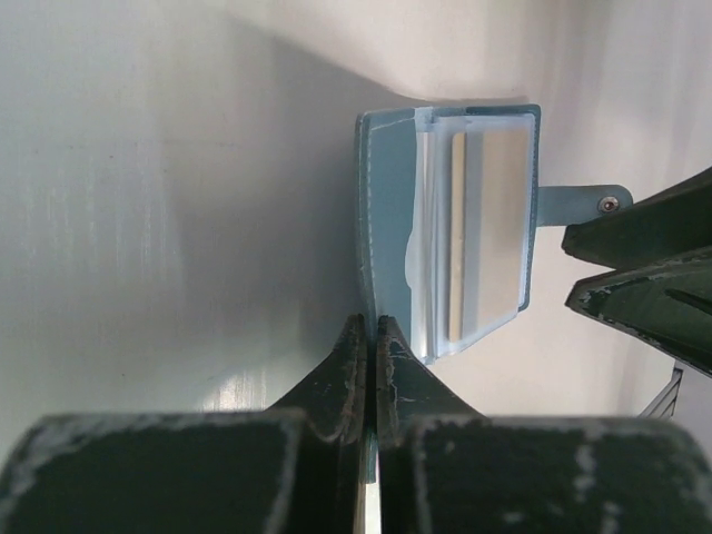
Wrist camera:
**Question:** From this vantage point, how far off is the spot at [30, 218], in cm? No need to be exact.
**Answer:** 10 cm

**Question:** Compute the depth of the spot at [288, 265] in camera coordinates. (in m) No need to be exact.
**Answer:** 0.14 m

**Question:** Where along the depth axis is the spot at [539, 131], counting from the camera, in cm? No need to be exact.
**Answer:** 23 cm

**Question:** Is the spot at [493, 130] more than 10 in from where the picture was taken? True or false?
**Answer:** false

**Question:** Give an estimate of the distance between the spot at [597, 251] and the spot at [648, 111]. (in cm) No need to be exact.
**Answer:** 21 cm

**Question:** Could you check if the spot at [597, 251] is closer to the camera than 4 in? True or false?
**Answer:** false

